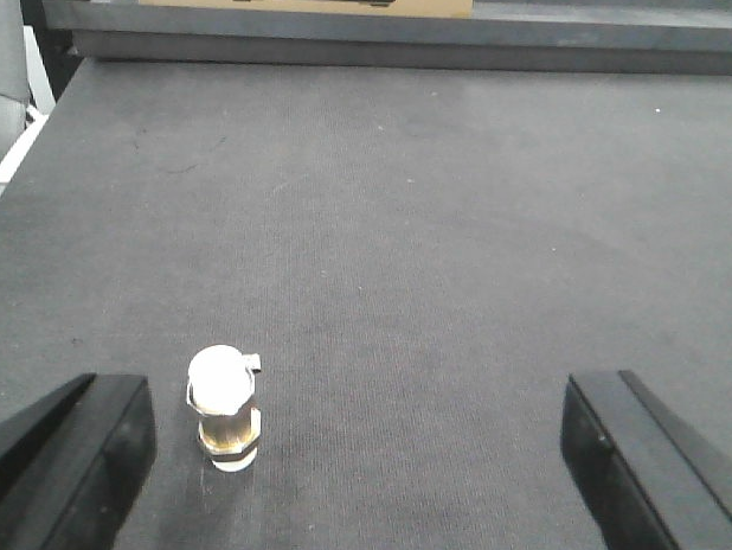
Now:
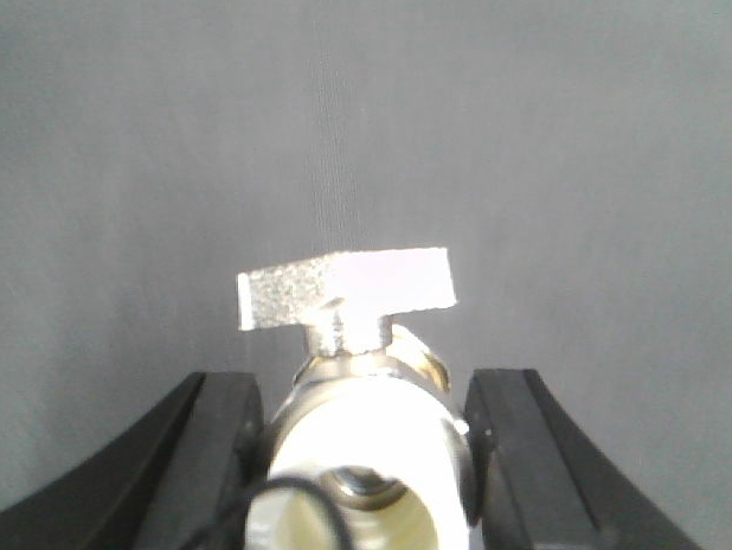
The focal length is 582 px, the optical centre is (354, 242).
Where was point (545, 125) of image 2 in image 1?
[469, 284]
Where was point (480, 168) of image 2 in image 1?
[417, 313]
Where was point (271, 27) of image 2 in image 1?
[257, 207]
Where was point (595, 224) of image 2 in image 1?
[510, 358]
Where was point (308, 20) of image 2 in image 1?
[286, 204]
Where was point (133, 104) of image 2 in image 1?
[138, 254]
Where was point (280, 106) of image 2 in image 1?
[258, 260]
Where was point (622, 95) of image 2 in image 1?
[529, 267]
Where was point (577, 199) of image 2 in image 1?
[495, 339]
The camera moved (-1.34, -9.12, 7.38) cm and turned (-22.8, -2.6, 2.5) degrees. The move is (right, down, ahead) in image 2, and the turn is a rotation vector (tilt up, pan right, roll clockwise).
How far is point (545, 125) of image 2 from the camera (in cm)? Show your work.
Same point in image 1: (469, 284)
Lens distortion: small
Without the rotation = (469, 284) rotated by (22.8, 2.6, -2.5) degrees = (501, 38)
Shift in y = 38 - 125 = -87 px
Pixels from centre = 38 - 242 = -204 px
Depth = (focal length × move down - pixels from centre × move ahead) / shift = (582 × (-9.12) - (-204) × 7.38) / (-87) = (-5307.84 - (-1505.52)) / (-87) = -3802.32 / (-87) = 43.7 cm
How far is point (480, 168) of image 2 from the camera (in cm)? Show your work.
Same point in image 1: (417, 313)
Lens distortion: small
Without the rotation = (417, 313) rotated by (22.8, 2.6, -2.5) degrees = (445, 73)
Shift in y = 73 - 168 = -95 px
Pixels from centre = 73 - 242 = -169 px
Depth = (focal length × move down - pixels from centre × move ahead) / shift = (582 × (-9.12) - (-169) × 7.38) / (-95) = (-5307.84 - (-1247.22)) / (-95) = -4060.62 / (-95) = 42.7 cm
